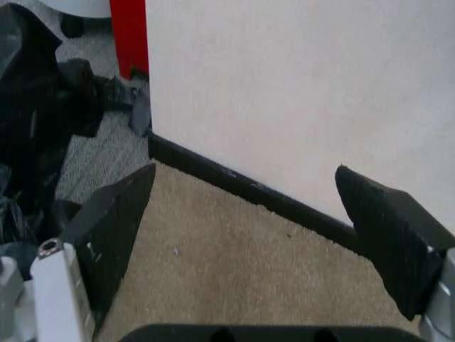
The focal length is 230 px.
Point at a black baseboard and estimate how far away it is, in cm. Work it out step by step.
Location: (165, 151)
Endpoints: (148, 144), (357, 240)
Size in pixels = sqrt((357 - 148)^2 + (240 - 144)^2) = 230 px
Actual size ≈ 47.4 cm
Depth = focal length * actual size / size in pixels = 230 * 47.4 / 230 = 47.4 cm
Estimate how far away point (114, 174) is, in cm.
46.8
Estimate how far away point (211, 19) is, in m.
0.316
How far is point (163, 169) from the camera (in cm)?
49.8
